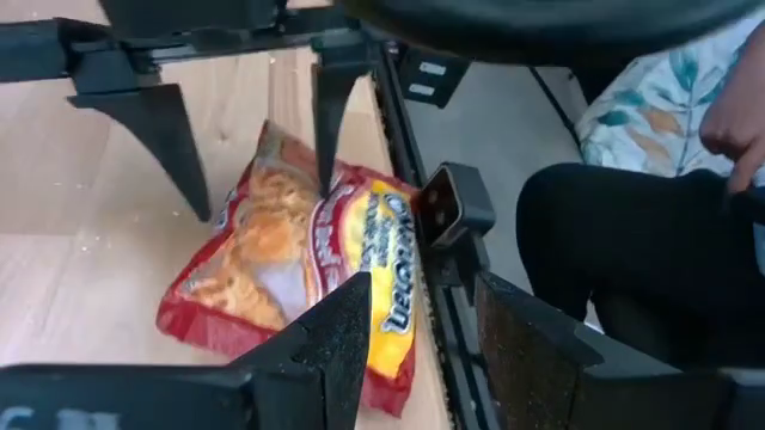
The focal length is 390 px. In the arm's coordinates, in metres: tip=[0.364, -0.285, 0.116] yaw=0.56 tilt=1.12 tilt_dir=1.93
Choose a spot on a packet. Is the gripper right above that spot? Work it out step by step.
Packet: pixel (295, 240)
Spot straight below the gripper: (316, 406)
Error right in the picture ≈ -0.029 m
Error up in the picture ≈ 0.062 m
Picture right, in the arm's axes = (cos(yaw), sin(yaw)) = (cos(0.56), sin(0.56)) = (0.847, 0.531)
Picture up, in the arm's axes = (-sin(yaw), cos(yaw)) = (-0.531, 0.847)
Move = error right · picture right + error up · picture up = -0.029 · (0.847, 0.531) + 0.062 · (-0.531, 0.847) = (-0.057, 0.037) m
Goal = tip + move = (0.364, -0.285) + (-0.057, 0.037) = (0.307, -0.248) m
Length of the move = √((-0.057)² + 0.037²) = 0.068 m
Lined up (within 0.02 m)? 0.068 ≥ 0.02, so no
